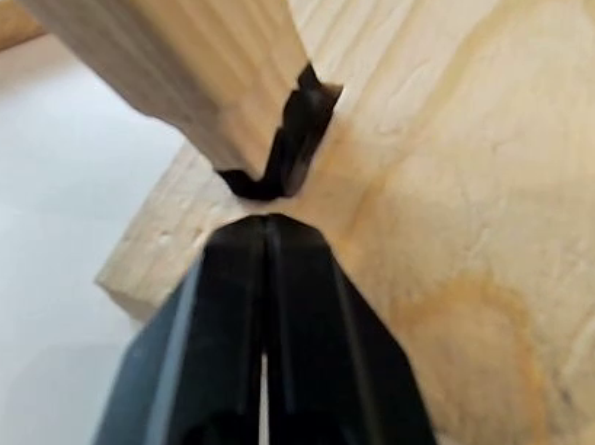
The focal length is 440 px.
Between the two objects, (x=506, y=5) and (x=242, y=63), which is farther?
(x=506, y=5)

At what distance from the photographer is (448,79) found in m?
0.114

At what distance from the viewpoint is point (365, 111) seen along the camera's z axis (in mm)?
113

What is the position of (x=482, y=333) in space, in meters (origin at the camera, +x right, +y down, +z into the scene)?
(0.034, 0.021, 0.087)

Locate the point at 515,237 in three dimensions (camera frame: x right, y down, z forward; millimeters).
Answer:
(44, 3, 94)

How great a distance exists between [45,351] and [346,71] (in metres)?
0.105

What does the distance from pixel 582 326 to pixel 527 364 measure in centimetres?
1.2

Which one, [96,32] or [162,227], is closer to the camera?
[96,32]

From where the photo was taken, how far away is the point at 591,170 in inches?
3.90

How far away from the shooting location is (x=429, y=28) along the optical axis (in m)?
0.123

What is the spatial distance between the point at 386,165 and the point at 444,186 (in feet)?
0.044

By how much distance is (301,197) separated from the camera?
10.4cm

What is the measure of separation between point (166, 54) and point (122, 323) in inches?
2.81

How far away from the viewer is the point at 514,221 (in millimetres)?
96

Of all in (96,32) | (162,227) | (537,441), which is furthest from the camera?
(162,227)

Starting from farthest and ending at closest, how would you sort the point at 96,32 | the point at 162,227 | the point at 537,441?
the point at 162,227 > the point at 537,441 > the point at 96,32

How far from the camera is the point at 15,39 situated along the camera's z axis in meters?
0.166

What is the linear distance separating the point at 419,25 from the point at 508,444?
0.102 m

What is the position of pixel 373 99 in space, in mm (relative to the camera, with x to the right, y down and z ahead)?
(19, -31, 114)

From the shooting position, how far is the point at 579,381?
0.082 metres

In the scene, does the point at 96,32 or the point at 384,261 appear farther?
the point at 384,261

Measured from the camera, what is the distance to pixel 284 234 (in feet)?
0.288
